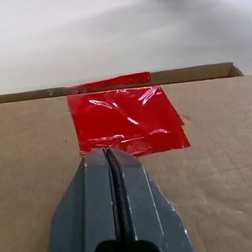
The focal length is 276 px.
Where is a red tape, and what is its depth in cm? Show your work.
Pixel: (127, 118)
Endpoints: (75, 129), (179, 116)
Span in pixels = √((179 - 75)² + (129 - 116)²) = 105 px
Physical span ≈ 4.6 cm
Depth = focal length · physical span / span in pixels = 276 · 4.6 / 105 = 12.1 cm
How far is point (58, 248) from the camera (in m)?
0.060
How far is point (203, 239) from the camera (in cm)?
8.6
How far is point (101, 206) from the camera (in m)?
0.063
